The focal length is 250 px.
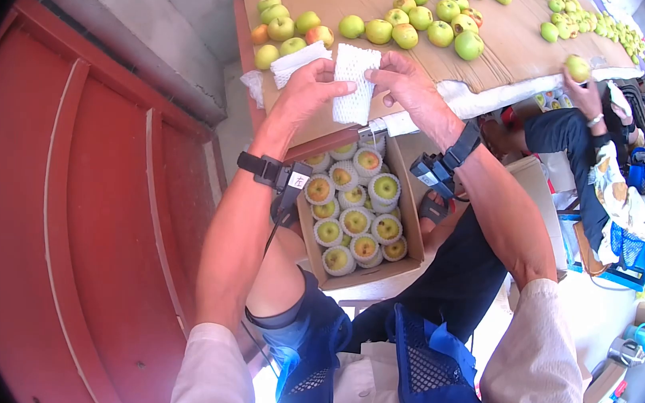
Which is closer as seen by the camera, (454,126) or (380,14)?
(454,126)

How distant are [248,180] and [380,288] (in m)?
0.65

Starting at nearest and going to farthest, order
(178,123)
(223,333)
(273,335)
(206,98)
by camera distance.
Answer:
(223,333) < (273,335) < (178,123) < (206,98)

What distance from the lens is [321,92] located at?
11.91 inches

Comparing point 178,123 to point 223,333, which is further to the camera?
point 178,123

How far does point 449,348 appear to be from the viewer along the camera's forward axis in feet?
0.90

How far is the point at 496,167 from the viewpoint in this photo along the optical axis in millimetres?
252

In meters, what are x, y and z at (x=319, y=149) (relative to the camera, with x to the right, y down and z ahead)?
(-0.007, -0.097, 0.456)

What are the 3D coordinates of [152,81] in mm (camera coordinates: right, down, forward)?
(-542, -378, 566)

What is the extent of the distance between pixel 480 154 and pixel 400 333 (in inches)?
11.00

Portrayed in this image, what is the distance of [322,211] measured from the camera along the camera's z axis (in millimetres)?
689

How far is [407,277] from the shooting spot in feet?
2.54

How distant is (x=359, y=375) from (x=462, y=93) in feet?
1.78

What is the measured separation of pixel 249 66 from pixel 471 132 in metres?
0.53

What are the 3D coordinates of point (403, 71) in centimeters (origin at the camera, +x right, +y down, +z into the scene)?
(11.4, -18.5, 29.8)

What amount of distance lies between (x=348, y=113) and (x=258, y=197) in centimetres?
17.9

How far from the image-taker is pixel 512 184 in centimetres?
24.3

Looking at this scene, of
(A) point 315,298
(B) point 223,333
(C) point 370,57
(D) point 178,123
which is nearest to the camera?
(B) point 223,333

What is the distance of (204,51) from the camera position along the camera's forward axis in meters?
0.82

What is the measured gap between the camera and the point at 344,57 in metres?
0.32

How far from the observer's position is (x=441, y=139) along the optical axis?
285 millimetres

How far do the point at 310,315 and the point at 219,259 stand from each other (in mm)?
216

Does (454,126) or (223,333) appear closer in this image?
(223,333)
